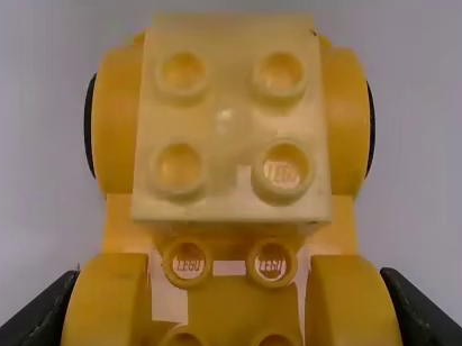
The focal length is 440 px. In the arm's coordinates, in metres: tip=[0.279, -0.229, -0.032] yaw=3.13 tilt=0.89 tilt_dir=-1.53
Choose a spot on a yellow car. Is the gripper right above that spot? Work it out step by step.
Yellow car: at (234, 301)
Where the gripper would land: (217, 298)
Offset right in the picture ≈ 0.004 m
Offset up in the picture ≈ -0.002 m
Picture right, in the arm's axes = (cos(yaw), sin(yaw)) = (cos(3.13), sin(3.13)) = (-1.000, 0.012)
Picture up, in the arm's axes = (-sin(yaw), cos(yaw)) = (-0.012, -1.000)
Move = offset right × picture right + offset up × picture up = 0.004 × (-1.000, 0.012) + (-0.002) × (-0.012, -1.000) = (-0.004, 0.002) m
Goal = tip + move = (0.279, -0.229) + (-0.004, 0.002) = (0.275, -0.227) m
Distance to move = √((-0.004)² + 0.002²) = 0.004 m
Lined up (within 0.02 m)? 0.004 < 0.02, so yes
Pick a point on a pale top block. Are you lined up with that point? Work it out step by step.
Pale top block: at (227, 118)
Where the gripper would land: (217, 298)
Offset right in the picture ≈ 0.004 m
Offset up in the picture ≈ 0.026 m
Picture right, in the arm's axes = (cos(yaw), sin(yaw)) = (cos(3.13), sin(3.13)) = (-1.000, 0.012)
Picture up, in the arm's axes = (-sin(yaw), cos(yaw)) = (-0.012, -1.000)
Move = offset right × picture right + offset up × picture up = 0.004 × (-1.000, 0.012) + 0.026 × (-0.012, -1.000) = (-0.004, -0.026) m
Goal = tip + move = (0.279, -0.229) + (-0.004, -0.026) = (0.275, -0.255) m
Distance to move = √((-0.004)² + (-0.026)²) = 0.026 m
Lined up (within 0.02 m)? 0.026 ≥ 0.02, so no
